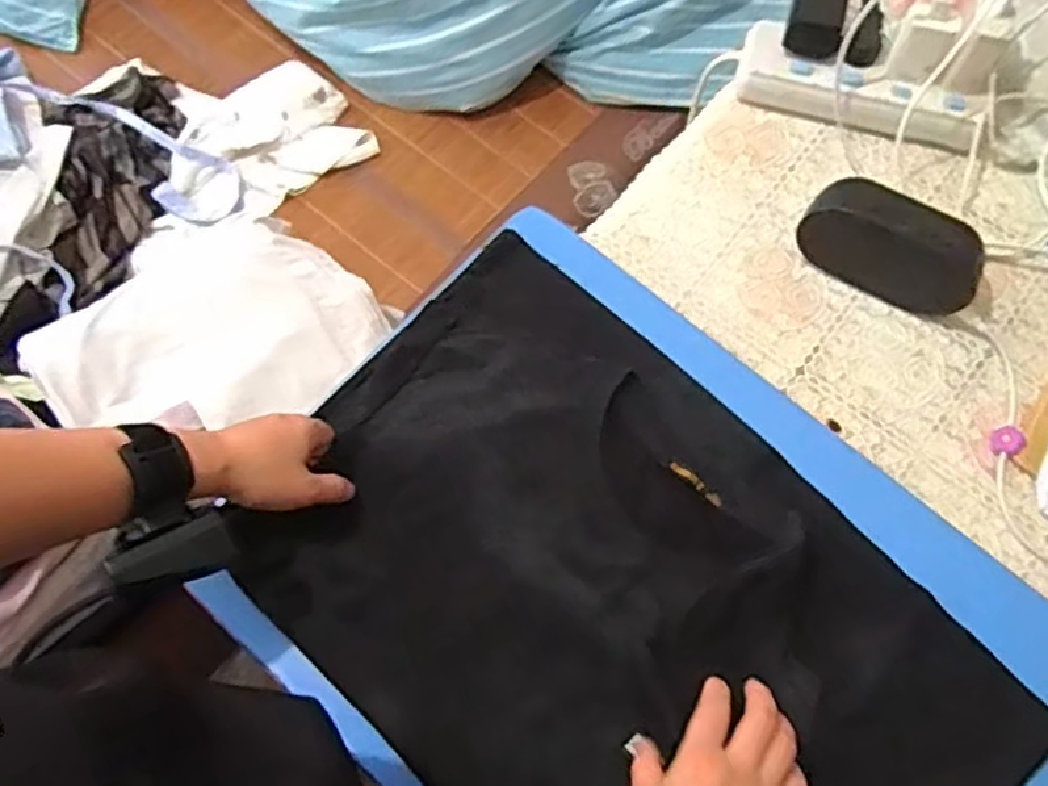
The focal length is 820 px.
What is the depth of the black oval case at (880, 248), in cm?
63.8
